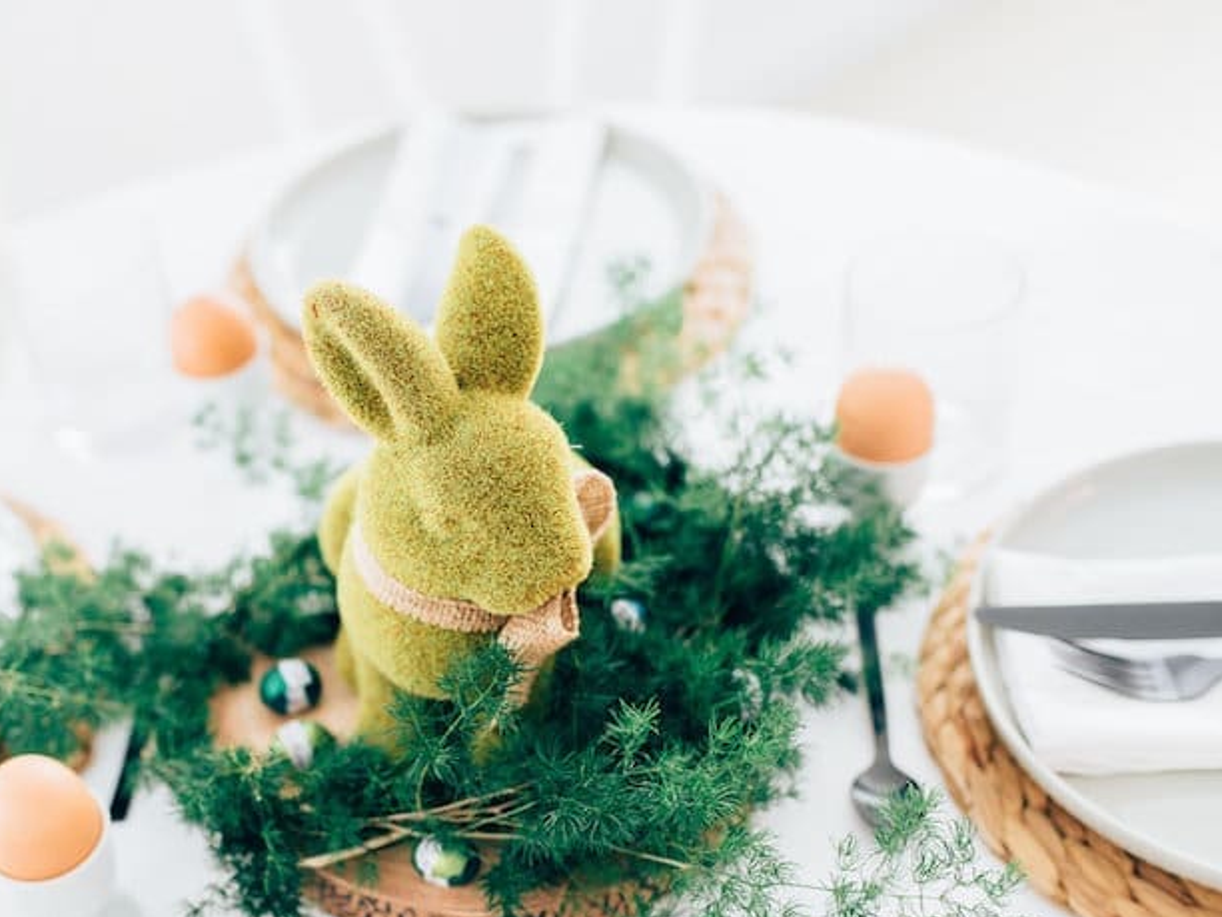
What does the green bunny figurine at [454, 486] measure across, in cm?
About 10.7 cm.

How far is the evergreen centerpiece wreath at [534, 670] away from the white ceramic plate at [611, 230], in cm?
About 43.4 cm.

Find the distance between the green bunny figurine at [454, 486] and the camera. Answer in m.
About 0.669 m.

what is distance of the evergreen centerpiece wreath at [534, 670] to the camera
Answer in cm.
About 73.2 cm.

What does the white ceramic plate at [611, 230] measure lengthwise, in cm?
About 28.5 cm.

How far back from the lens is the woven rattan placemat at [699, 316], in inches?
About 39.7 in.

